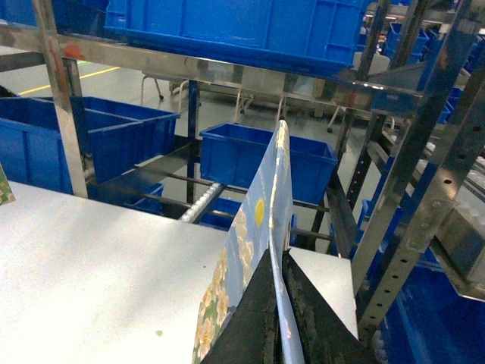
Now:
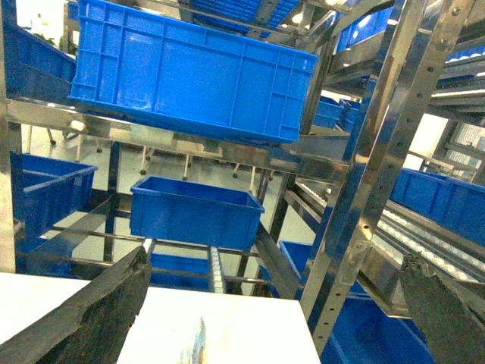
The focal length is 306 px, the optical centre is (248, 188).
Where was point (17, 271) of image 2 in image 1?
[89, 197]
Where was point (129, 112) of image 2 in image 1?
[163, 41]
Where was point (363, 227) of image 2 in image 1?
[443, 182]
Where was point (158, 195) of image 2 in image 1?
[224, 140]
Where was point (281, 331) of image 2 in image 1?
[319, 288]
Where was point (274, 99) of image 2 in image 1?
[319, 10]
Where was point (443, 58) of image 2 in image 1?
out of view
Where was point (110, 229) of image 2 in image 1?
[191, 174]
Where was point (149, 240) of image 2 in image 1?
[216, 185]
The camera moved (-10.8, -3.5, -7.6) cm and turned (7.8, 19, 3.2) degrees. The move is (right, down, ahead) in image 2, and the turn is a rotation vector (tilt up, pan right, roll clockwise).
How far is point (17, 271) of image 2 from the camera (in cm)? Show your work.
Match in image 1: (89, 197)
Lens distortion: small
With the camera's turn undone = (89, 197) rotated by (-7.8, -19, -3.2) degrees = (-77, 264)
Parallax in x = -77 − 17 = -94 px
Pixels from centre = -77 − 248 = -325 px
Depth = (focal length × move right − pixels from centre × move ahead) ÷ parallax = (306 × (-10.8) − (-325) × (-7.6)) ÷ (-94) = (-3304.8 − 2470) ÷ (-94) = -5774.8 ÷ (-94) = 61.4 cm
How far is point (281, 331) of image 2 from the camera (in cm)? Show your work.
Match in image 1: (319, 288)
Lens distortion: small
With the camera's turn undone = (319, 288) rotated by (-7.8, -19, -3.2) degrees = (224, 332)
Parallax in x = 224 − 281 = -57 px
Pixels from centre = 224 − 248 = -24 px
Depth = (focal length × move right − pixels from centre × move ahead) ÷ parallax = (306 × (-10.8) − (-24) × (-7.6)) ÷ (-57) = (-3304.8 − 182.4) ÷ (-57) = -3487.2 ÷ (-57) = 61.2 cm
